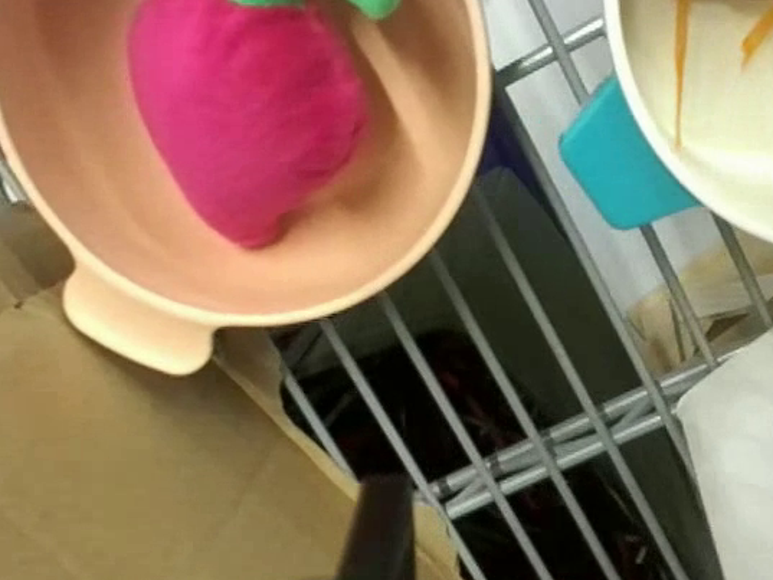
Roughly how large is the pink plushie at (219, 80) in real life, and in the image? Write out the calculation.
Physical size ≈ 5.7 cm
Edge pixels: (139, 7), (329, 180)
Size in pixels = sqrt((329 - 139)^2 + (180 - 7)^2) = 257 px
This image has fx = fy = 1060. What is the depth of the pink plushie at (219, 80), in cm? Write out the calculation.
Depth = focal length * physical size / size in pixels = 1060 * 5.7 / 257 = 23.5 cm
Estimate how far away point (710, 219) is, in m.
0.304
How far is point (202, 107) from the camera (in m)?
0.242
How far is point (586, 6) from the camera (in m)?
0.286
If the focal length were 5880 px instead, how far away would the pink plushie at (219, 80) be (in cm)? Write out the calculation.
Depth = focal length * physical size / size in pixels = 5880 * 5.7 / 257 = 130.4 cm
